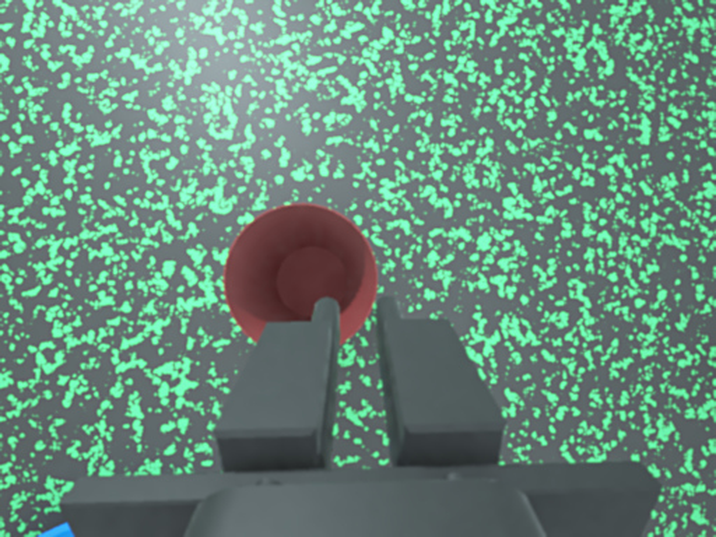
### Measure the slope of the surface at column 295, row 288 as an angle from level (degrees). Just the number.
0

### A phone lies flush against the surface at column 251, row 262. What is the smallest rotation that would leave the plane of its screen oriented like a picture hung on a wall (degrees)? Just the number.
13

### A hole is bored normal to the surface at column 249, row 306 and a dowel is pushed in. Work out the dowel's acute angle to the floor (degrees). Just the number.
12

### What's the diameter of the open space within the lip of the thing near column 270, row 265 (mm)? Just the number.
95

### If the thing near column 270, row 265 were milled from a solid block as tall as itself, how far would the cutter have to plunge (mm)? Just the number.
76

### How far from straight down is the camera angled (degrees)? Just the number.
5

